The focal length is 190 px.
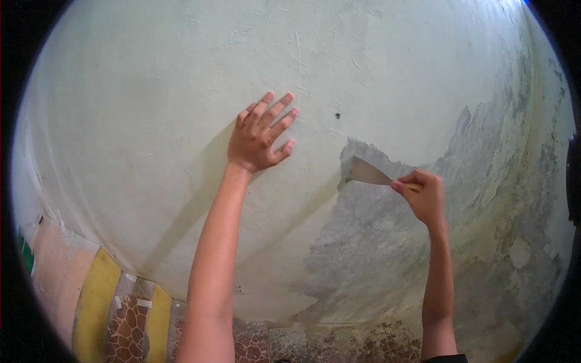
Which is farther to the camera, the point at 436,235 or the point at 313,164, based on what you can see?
the point at 313,164

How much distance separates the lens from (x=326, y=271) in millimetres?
637

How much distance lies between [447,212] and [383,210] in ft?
1.17

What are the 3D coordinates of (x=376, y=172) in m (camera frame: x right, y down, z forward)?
(0.162, -0.011, 0.357)

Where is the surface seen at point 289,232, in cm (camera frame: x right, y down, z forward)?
(-2.1, 14.7, 49.2)

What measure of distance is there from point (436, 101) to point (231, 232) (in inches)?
19.81

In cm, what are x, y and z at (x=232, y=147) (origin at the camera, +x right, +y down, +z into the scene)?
(-12.0, -5.7, 32.7)

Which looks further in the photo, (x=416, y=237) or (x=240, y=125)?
(x=416, y=237)

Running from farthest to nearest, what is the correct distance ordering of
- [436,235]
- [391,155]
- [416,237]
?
[416,237]
[391,155]
[436,235]

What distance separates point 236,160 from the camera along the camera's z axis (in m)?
0.33

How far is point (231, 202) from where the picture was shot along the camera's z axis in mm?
278

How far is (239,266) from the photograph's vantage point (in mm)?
554

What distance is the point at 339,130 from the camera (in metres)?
0.35

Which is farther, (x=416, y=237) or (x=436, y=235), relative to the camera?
(x=416, y=237)

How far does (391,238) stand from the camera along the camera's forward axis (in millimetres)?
572

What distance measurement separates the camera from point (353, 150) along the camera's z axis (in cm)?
37.9

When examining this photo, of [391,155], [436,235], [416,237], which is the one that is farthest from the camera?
[416,237]

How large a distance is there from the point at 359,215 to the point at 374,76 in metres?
0.35

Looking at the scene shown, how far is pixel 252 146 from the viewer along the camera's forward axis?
0.32m

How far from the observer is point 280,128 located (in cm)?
30.5

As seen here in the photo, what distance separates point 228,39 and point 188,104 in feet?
0.47

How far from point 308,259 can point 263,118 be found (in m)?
0.47

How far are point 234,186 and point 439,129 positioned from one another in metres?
0.50
